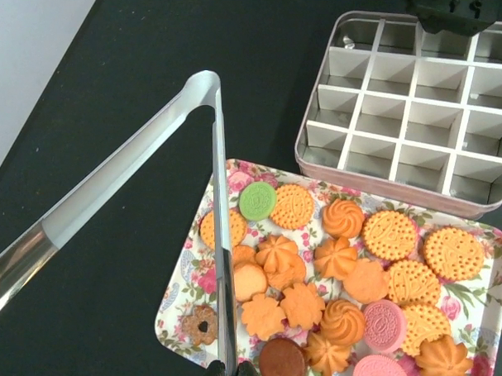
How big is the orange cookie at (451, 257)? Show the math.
True span ~ 4.9 cm
Opposite edges: (442, 277), (465, 231)
Apparent span = sqrt((465 - 442)**2 + (277 - 231)**2) = 51 px
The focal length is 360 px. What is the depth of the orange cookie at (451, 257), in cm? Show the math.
Distance from the camera = focal length * true span / apparent span = 360 * 4.9 / 51 = 34.6 cm
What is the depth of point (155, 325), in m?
0.38
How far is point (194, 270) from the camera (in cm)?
39.6
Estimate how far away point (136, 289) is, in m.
0.41
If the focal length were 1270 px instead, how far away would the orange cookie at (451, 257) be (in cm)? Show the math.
Distance from the camera = focal length * true span / apparent span = 1270 * 4.9 / 51 = 122.0 cm
